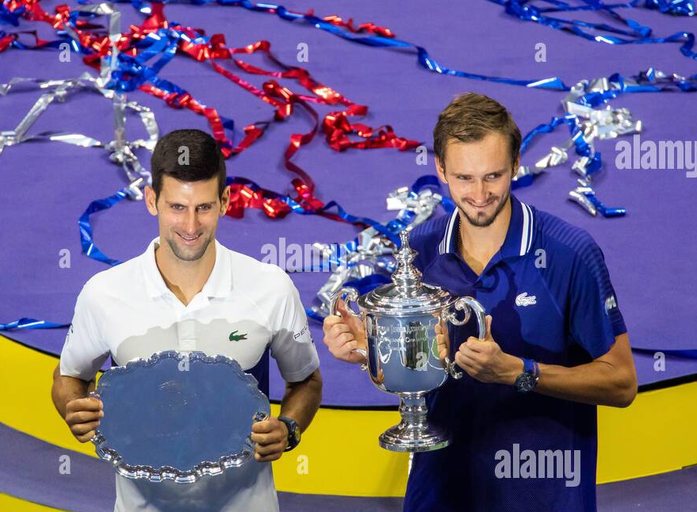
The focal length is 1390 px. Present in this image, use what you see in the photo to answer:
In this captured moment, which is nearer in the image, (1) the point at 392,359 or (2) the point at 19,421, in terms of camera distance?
(1) the point at 392,359

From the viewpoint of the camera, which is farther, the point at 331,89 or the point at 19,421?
the point at 331,89

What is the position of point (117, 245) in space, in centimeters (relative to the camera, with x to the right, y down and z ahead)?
(-70, -3, 419)

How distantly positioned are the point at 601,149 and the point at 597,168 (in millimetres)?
155

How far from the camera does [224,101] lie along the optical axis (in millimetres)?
5175

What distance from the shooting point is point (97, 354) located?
253 centimetres

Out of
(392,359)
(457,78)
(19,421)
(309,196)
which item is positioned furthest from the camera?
(457,78)

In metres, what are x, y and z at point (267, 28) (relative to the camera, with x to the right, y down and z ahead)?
(-0.34, -0.94, 5.76)

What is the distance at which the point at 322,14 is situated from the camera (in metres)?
5.88

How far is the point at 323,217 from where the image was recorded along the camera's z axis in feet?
14.2

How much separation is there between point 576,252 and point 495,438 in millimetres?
369

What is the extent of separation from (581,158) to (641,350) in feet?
3.87

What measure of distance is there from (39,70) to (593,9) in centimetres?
231

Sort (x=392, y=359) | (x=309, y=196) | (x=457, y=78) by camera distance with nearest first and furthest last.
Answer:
(x=392, y=359)
(x=309, y=196)
(x=457, y=78)

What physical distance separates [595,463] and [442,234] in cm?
51

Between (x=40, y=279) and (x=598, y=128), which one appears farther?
(x=598, y=128)

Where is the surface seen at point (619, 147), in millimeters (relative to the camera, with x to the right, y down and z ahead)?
(913, -367, 4720)

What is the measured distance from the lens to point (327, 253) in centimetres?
406

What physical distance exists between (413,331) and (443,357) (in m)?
0.08

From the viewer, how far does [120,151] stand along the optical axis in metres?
4.72

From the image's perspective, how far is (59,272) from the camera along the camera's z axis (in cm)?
404

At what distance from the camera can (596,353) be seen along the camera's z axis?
2465mm

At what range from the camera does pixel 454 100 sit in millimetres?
2477
